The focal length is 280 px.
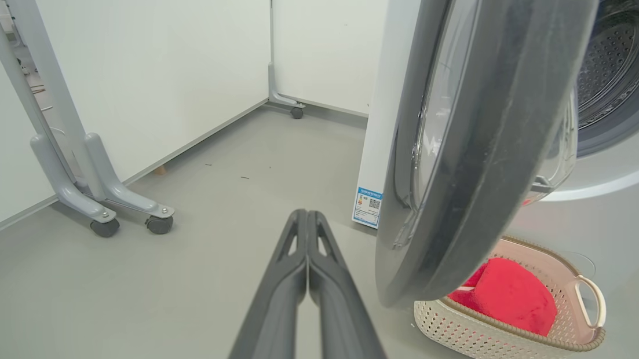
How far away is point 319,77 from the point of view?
114.5 cm

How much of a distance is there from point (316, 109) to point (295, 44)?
29.0 centimetres

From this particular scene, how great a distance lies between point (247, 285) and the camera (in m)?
0.521

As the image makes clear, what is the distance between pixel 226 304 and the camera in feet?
1.583

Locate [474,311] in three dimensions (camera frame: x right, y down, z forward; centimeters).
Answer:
(24.0, 20.4, 42.4)

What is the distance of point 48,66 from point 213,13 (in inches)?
19.01

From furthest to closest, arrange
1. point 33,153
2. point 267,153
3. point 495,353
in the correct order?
point 267,153
point 33,153
point 495,353

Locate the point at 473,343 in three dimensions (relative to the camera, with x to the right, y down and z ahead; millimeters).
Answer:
(256, 271, 452)

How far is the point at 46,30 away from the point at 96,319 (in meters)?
0.545

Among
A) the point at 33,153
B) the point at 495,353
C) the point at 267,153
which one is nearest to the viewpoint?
the point at 495,353

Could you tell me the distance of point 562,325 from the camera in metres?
0.433

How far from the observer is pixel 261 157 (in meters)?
0.921

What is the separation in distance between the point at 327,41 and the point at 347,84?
173 millimetres

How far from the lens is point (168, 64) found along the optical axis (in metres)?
0.779

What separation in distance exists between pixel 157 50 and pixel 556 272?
102.0cm

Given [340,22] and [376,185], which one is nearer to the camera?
[376,185]

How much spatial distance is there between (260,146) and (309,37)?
1.524 ft

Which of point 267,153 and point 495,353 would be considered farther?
point 267,153

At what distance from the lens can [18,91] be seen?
1.828 ft

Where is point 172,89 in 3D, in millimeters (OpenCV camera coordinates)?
(-420, -260, 807)

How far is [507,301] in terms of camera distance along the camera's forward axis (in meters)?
0.466

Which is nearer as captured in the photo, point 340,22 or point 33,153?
point 33,153

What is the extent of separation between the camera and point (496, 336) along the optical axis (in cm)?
42.2
